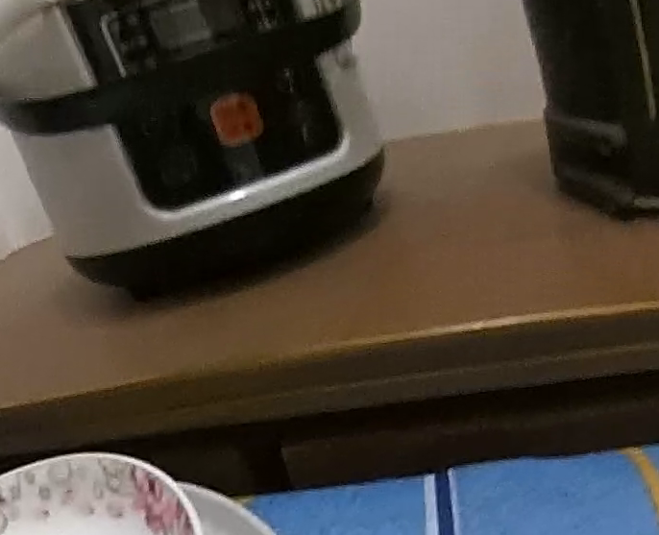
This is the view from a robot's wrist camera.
The image puts the point at column 472, row 442 at a depth of 22.8 cm.
The actual distance between the point at column 171, row 229 and the point at column 383, row 208 is close to 14.5 cm.
From where the picture was taken, the point at column 165, row 126 is about 26.5 cm away.
